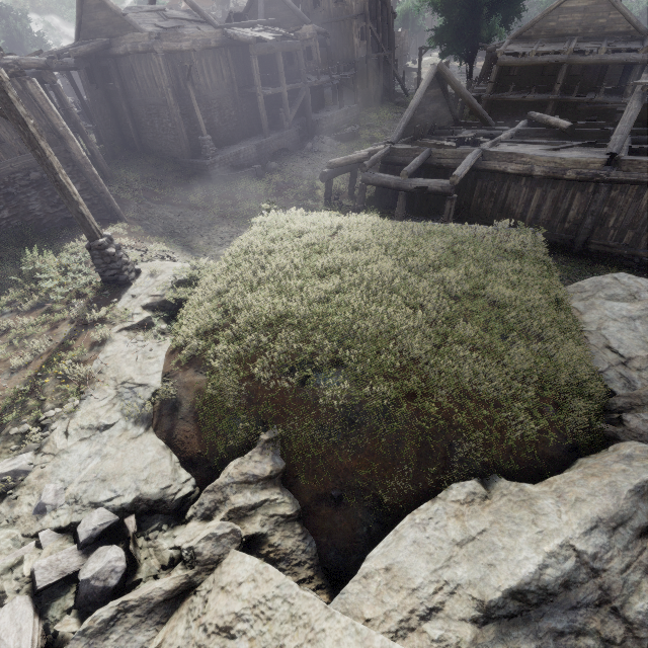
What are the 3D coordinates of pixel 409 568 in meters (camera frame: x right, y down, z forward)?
(1.05, 2.99, 3.96)

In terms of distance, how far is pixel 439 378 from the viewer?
5492 mm

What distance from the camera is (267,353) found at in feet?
19.7

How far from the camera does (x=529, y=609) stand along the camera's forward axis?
3.56 metres

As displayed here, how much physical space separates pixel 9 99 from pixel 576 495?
11681 mm

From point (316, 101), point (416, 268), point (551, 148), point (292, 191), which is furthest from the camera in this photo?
point (316, 101)

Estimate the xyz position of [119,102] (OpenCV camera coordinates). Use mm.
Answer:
(-13538, -14680, 21500)

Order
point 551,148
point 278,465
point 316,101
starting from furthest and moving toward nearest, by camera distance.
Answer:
point 316,101
point 551,148
point 278,465

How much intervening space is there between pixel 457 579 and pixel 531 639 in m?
0.82

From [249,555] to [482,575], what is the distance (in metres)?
2.82

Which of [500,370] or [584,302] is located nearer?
[500,370]

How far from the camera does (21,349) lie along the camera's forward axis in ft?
23.5

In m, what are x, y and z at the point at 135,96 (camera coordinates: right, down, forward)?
(-11.88, -14.31, 20.39)

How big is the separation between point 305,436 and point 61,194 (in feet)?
26.0

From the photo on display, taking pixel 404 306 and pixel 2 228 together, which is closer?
pixel 404 306

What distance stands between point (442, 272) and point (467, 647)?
229 inches

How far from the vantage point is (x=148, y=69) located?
1842 cm

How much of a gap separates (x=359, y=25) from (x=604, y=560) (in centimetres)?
3781

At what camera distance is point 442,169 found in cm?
1536

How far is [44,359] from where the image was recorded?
6824 mm

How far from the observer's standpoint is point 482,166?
557 inches

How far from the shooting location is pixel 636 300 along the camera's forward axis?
366 inches

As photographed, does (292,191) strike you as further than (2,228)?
Yes
